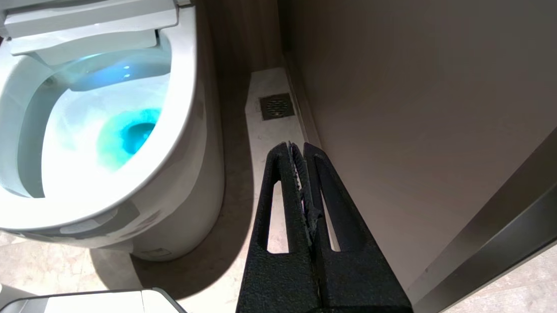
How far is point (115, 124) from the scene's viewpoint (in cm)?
74.1

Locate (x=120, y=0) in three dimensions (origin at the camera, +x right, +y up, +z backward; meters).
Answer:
(-0.297, 0.293, -0.605)

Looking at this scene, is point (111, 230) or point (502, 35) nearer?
point (502, 35)

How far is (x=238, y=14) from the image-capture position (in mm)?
988

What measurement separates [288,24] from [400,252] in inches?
32.66

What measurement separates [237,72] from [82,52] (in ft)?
1.953

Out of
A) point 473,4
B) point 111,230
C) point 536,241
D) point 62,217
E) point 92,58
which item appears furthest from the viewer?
point 92,58

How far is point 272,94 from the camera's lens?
3.550ft

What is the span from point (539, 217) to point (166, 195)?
0.439 metres

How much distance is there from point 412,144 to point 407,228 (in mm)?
91

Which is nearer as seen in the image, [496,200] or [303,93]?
[496,200]

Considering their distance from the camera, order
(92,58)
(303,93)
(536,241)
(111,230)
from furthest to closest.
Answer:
1. (303,93)
2. (92,58)
3. (111,230)
4. (536,241)

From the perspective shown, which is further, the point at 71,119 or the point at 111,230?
the point at 71,119

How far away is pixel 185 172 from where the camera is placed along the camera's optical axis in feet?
1.646

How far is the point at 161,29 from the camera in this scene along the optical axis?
1.995 ft

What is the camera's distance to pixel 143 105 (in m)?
0.743

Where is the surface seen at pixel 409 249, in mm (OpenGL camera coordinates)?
(130, -93, -319)

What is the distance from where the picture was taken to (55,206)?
401 mm

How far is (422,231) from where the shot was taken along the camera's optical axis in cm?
28.3

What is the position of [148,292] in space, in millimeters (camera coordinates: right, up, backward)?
(-194, -203, -470)

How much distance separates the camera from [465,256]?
208 millimetres

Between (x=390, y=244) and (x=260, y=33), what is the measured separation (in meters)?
0.860

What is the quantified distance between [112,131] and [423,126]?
689 millimetres
